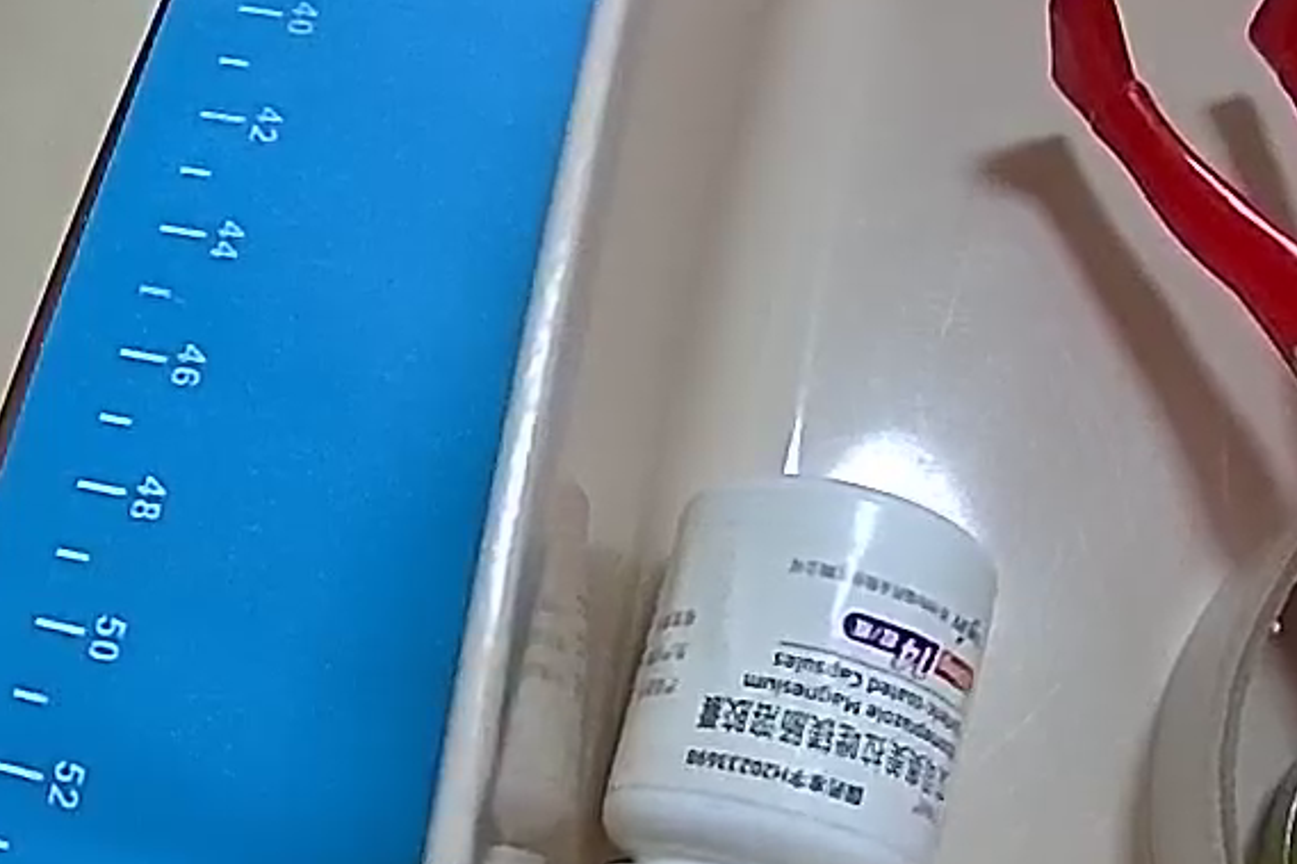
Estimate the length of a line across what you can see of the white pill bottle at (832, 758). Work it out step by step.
Actual span ≈ 3.7 cm
Edges: (630, 708), (951, 788)
Span in the image = √((951 - 630)² + (788 - 708)²) = 331 px
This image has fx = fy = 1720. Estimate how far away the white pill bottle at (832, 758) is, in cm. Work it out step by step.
Depth = focal length · actual span / span in the image = 1720 · 3.7 / 331 = 19.2 cm
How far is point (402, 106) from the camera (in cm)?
24.7
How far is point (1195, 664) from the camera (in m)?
0.215
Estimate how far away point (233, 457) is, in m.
0.228
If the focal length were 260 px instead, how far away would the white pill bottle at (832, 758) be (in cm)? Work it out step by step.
Depth = focal length · actual span / span in the image = 260 · 3.7 / 331 = 2.9 cm
